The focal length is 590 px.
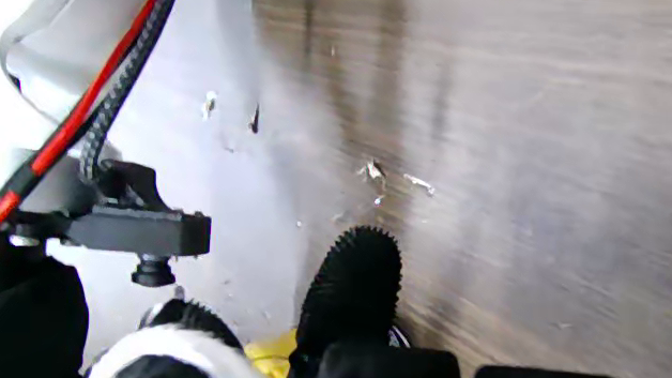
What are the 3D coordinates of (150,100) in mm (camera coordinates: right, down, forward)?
(-122, -57, 415)

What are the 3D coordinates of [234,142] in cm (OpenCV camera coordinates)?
(-5.1, -2.2, 31.3)

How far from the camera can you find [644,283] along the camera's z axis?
0.431 feet

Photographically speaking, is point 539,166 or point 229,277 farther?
point 229,277

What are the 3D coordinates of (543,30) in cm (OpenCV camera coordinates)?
(5.3, -4.0, 15.2)

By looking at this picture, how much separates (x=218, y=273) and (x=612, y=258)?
0.840 ft

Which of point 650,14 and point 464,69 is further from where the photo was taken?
point 464,69

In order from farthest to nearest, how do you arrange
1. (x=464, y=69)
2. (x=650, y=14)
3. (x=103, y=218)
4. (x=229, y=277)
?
(x=229, y=277) > (x=103, y=218) > (x=464, y=69) > (x=650, y=14)

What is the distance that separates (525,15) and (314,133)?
111mm

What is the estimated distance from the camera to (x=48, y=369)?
0.226 meters

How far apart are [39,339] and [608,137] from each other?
0.210 metres

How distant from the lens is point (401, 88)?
0.200m

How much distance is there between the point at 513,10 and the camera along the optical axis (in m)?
0.159

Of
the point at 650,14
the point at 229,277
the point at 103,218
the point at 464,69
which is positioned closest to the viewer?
the point at 650,14

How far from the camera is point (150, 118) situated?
0.420 metres

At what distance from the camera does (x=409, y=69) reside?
196 mm

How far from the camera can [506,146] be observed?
0.541 feet

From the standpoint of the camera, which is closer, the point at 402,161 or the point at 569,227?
the point at 569,227

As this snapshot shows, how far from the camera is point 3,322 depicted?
21.8 cm

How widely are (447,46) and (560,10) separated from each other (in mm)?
40

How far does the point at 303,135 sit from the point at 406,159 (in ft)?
0.218

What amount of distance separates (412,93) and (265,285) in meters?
0.145

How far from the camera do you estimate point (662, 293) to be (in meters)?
0.128
